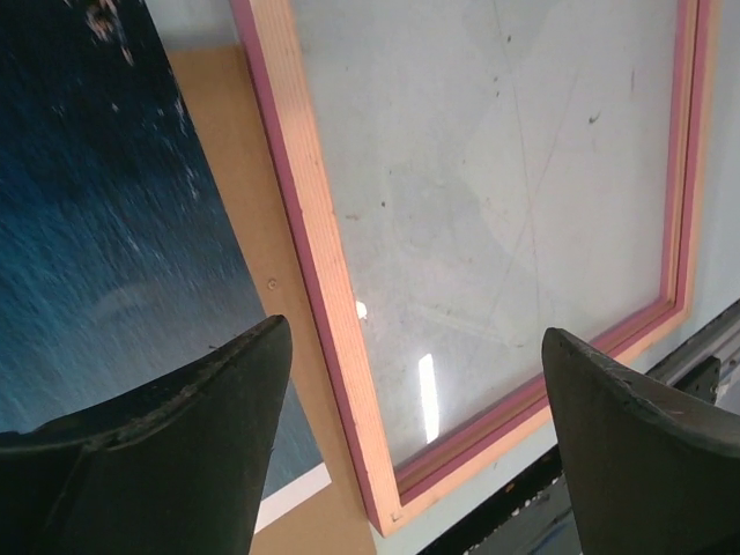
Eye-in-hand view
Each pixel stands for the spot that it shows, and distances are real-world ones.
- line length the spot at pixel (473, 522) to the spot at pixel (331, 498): 14.3 cm
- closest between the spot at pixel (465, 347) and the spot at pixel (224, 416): The spot at pixel (224, 416)
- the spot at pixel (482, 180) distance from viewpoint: 28.4 cm
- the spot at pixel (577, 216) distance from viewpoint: 33.7 cm
